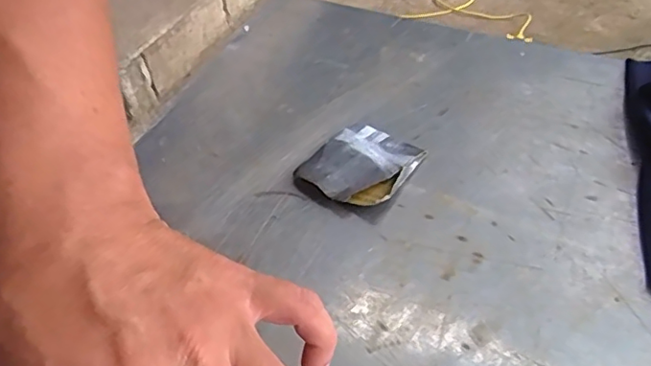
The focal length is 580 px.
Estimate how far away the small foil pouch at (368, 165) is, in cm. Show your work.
Opposite edges: (294, 176), (425, 152)
Actual size: about 8.5 cm
Size in pixels = sqrt((425 - 294)^2 + (176 - 152)^2) = 133 px
Depth = focal length * actual size / size in pixels = 580 * 8.5 / 133 = 37.1 cm
